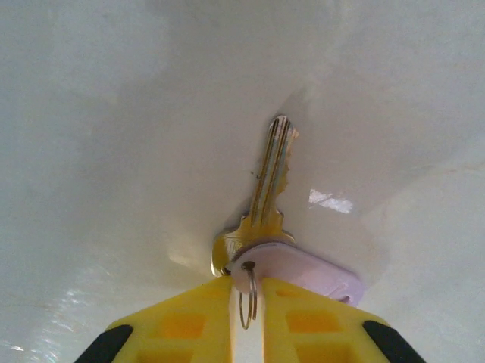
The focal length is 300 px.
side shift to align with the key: Right by 0.4cm
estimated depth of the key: 8.2cm
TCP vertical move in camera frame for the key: Up
